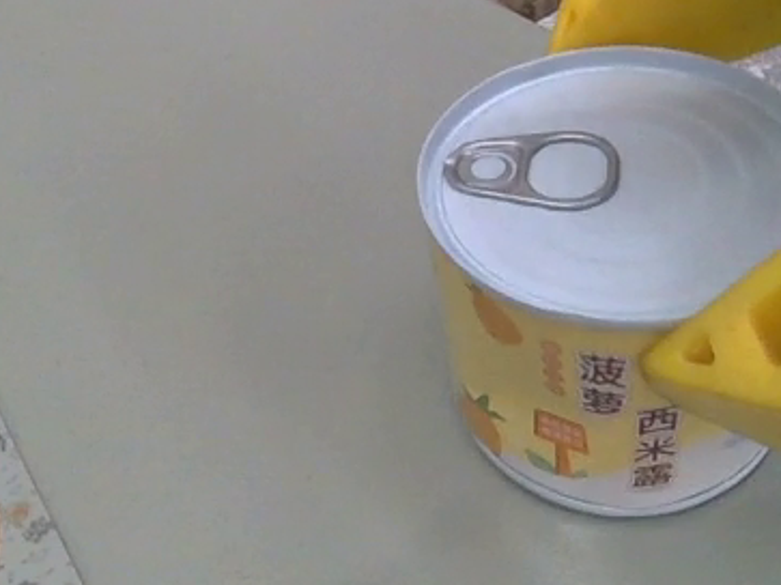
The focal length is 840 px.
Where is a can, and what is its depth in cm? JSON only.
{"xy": [603, 186], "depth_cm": 15.3}
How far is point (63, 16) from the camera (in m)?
0.35
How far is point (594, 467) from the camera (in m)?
0.16
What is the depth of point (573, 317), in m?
0.13
